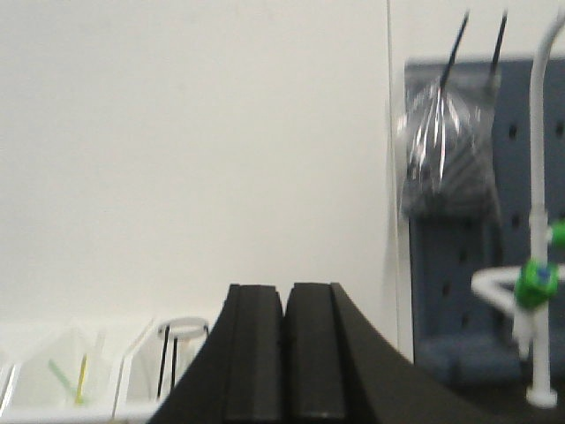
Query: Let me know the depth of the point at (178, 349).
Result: 70.1 centimetres
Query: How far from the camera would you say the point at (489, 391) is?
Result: 68.5 centimetres
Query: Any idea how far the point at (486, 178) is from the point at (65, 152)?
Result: 76.9 centimetres
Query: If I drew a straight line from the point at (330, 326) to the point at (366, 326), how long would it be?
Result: 0.8 centimetres
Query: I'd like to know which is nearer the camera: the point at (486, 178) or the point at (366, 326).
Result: the point at (366, 326)
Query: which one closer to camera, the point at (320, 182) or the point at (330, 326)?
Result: the point at (330, 326)
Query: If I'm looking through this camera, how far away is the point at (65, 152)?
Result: 82.6 centimetres
